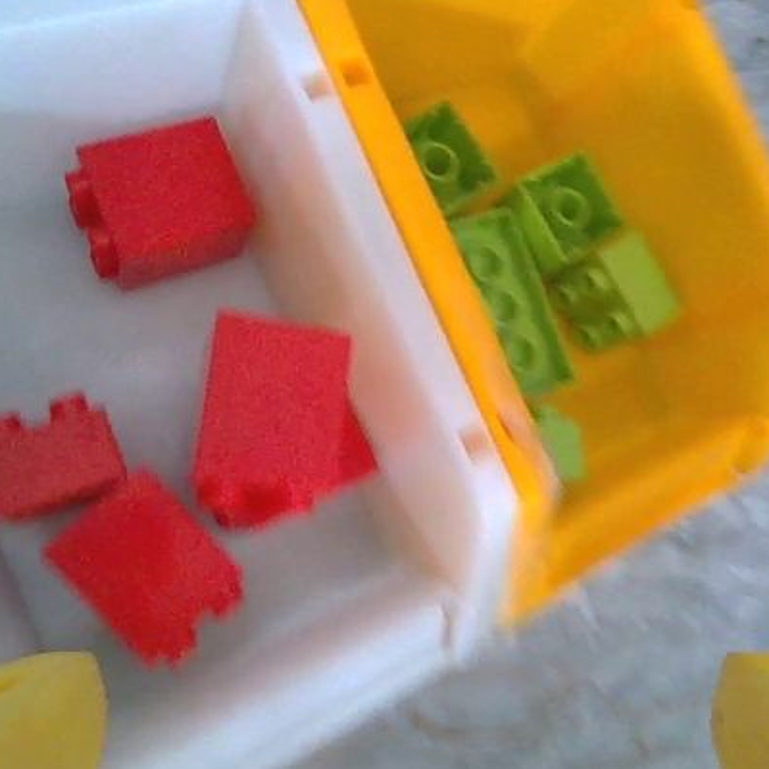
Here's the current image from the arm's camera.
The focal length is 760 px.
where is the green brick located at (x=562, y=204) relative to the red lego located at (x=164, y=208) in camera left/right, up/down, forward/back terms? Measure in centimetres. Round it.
12 centimeters to the right / 2 centimeters up / 6 centimeters forward
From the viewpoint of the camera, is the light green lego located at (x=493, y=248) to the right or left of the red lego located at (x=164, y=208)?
right
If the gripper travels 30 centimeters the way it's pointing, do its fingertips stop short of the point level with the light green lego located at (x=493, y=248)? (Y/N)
N
